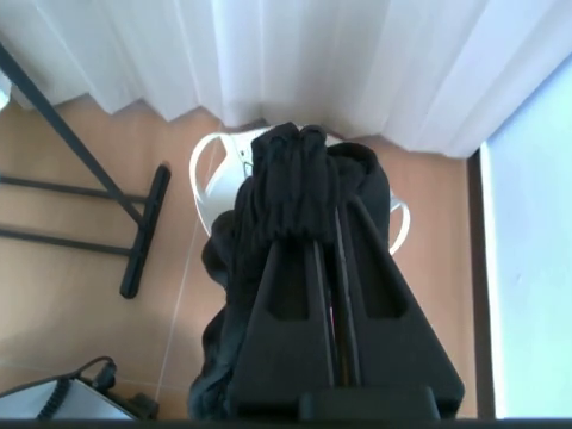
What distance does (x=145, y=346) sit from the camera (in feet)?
3.359

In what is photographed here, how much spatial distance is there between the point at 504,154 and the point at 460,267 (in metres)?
0.343

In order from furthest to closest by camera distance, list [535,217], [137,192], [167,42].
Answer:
[137,192] > [167,42] > [535,217]

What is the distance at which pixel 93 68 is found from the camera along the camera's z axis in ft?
3.586

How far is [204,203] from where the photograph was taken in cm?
84.7

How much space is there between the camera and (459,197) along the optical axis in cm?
121.2

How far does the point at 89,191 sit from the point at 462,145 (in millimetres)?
1148

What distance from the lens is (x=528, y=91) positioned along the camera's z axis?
0.928m

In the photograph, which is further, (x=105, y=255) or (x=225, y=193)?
(x=105, y=255)

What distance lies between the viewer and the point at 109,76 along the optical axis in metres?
1.142

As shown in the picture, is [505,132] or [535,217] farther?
[505,132]

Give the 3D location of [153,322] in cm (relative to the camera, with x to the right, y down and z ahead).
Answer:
(-35.7, 29.1, 104.7)

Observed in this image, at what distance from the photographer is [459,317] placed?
107.0 centimetres

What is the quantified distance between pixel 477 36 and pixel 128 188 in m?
1.015

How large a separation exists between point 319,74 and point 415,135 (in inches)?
14.90

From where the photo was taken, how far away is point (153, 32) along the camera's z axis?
0.963 metres

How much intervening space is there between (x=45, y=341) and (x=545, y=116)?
137.6 cm

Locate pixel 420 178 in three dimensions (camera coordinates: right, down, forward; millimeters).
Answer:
(432, -116, 1234)

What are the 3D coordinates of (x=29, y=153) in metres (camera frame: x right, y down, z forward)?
(-0.811, -0.194, 1.224)

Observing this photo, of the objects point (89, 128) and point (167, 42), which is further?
point (89, 128)

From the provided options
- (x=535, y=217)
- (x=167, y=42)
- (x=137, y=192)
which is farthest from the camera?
(x=137, y=192)

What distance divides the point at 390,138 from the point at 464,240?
0.392 metres

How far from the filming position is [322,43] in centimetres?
90.9
